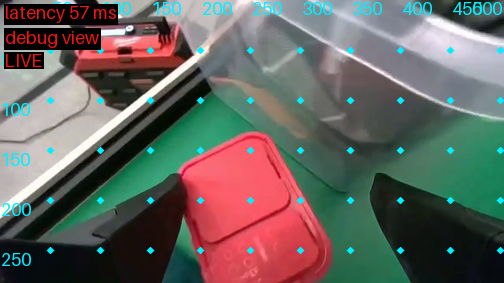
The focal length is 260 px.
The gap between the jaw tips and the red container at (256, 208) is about 1.3 centimeters.
